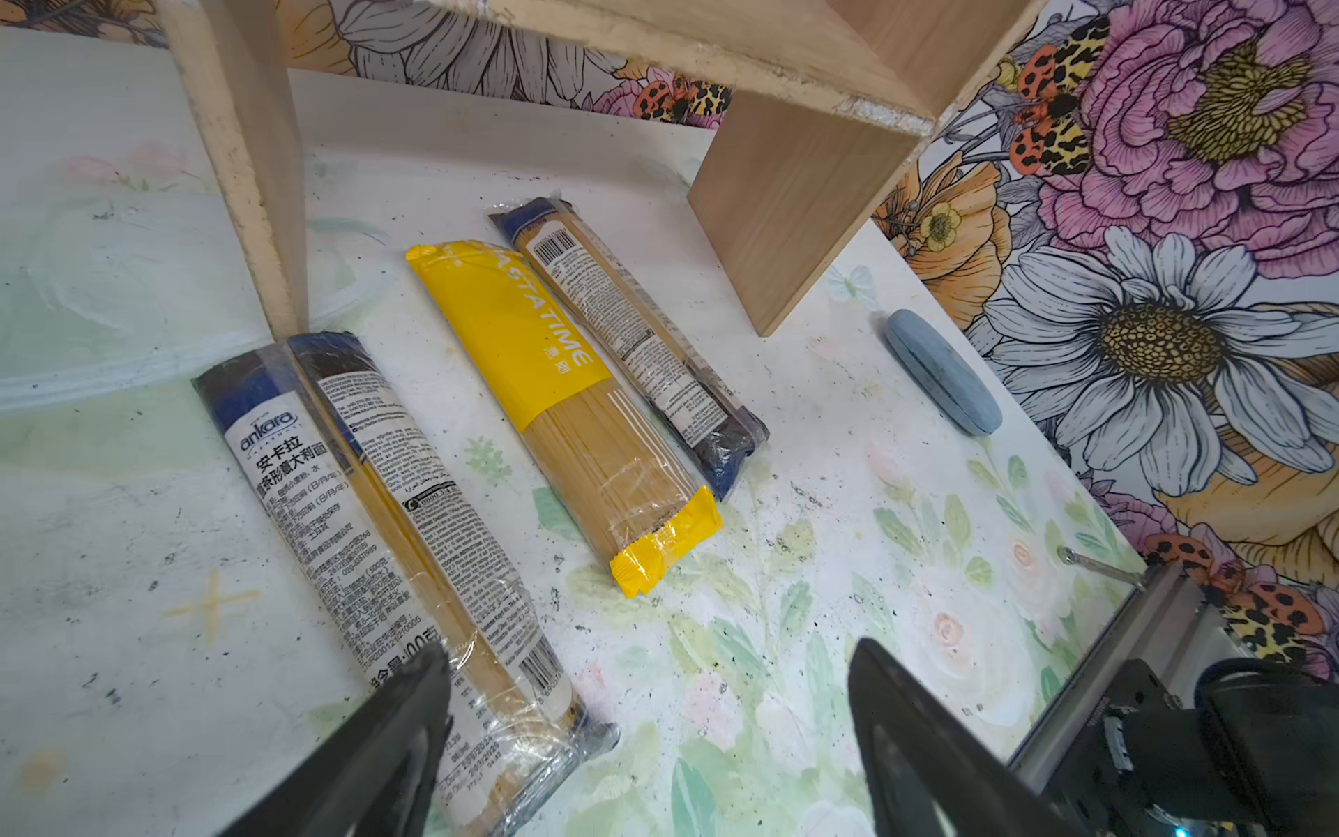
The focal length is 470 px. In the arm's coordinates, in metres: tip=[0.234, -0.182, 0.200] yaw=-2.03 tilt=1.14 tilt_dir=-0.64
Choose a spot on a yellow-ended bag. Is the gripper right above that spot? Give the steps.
Yellow-ended bag: at (566, 406)
Spot straight below the gripper: (521, 733)
Gap right in the picture ≈ 0.002 m
Gap up in the picture ≈ 0.169 m
Picture right, in the arm's axes = (cos(yaw), sin(yaw)) = (cos(-2.03), sin(-2.03)) = (-0.443, -0.896)
Picture up, in the arm's axes = (-sin(yaw), cos(yaw)) = (0.896, -0.443)
Move = gap right × picture right + gap up × picture up = 0.002 × (-0.443, -0.896) + 0.169 × (0.896, -0.443) = (0.151, -0.077) m
New position = tip + move = (0.234, -0.182) + (0.151, -0.077) = (0.385, -0.259) m
Length of the move = √(0.151² + (-0.077)²) = 0.169 m
Lined up (within 0.02 m)? 0.169 ≥ 0.02, so no
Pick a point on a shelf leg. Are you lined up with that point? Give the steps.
Shelf leg: at (789, 217)
Spot straight below the gripper: (521, 733)
Gap right in the picture ≈ 0.170 m
Gap up in the picture ≈ 0.363 m
Picture right, in the arm's axes = (cos(yaw), sin(yaw)) = (cos(-2.03), sin(-2.03)) = (-0.443, -0.896)
Picture up, in the arm's axes = (-sin(yaw), cos(yaw)) = (0.896, -0.443)
Move = gap right × picture right + gap up × picture up = 0.170 × (-0.443, -0.896) + 0.363 × (0.896, -0.443) = (0.250, -0.313) m
New position = tip + move = (0.234, -0.182) + (0.250, -0.313) = (0.484, -0.495) m
Length of the move = √(0.250² + (-0.313)²) = 0.401 m
Lined up (within 0.02 m)? 0.401 ≥ 0.02, so no
